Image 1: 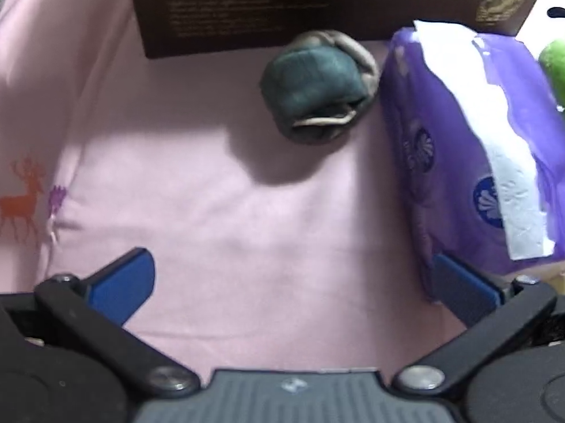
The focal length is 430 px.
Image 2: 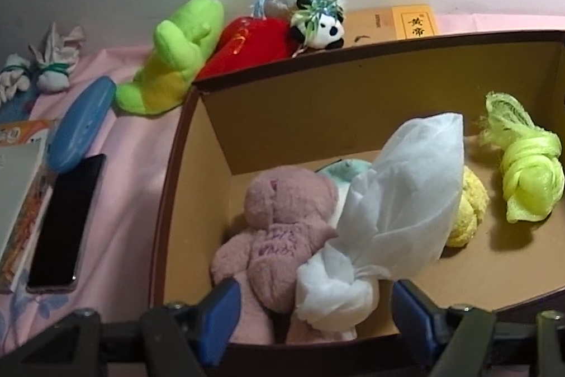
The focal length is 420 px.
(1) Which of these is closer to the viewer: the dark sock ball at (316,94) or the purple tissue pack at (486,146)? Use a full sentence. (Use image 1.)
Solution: Out of the dark sock ball at (316,94) and the purple tissue pack at (486,146), closest to the camera is the purple tissue pack.
